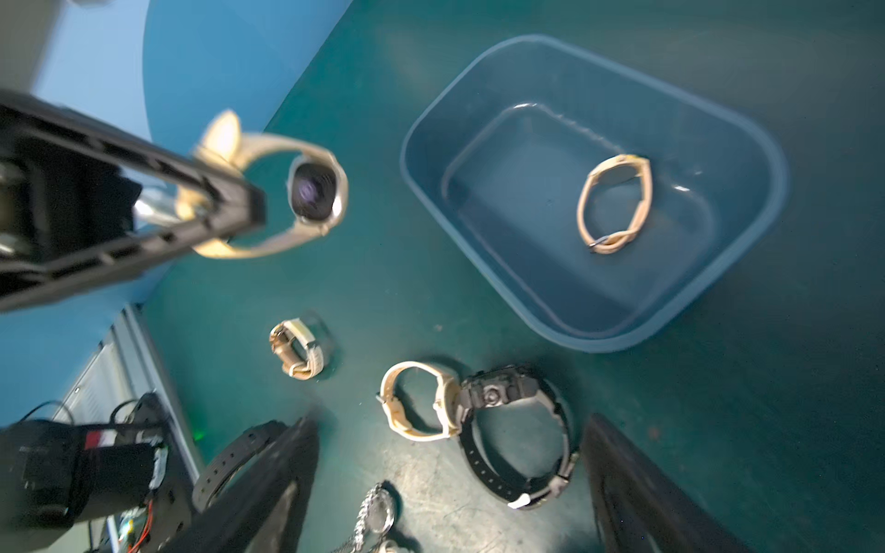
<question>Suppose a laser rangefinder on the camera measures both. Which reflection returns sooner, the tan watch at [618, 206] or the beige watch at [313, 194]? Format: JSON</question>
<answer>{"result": "the beige watch"}</answer>
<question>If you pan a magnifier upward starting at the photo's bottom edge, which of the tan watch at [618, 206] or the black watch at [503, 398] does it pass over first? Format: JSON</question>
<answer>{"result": "the black watch"}</answer>
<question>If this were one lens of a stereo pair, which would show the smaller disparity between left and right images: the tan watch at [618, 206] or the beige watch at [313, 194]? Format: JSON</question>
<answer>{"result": "the tan watch"}</answer>
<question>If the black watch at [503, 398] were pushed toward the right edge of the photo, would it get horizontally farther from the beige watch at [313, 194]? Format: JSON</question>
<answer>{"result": "yes"}</answer>
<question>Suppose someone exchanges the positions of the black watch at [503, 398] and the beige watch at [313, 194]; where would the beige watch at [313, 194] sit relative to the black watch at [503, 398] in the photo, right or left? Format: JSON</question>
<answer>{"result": "right"}</answer>
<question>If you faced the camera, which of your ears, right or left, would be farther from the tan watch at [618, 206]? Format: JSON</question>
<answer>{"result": "right"}</answer>
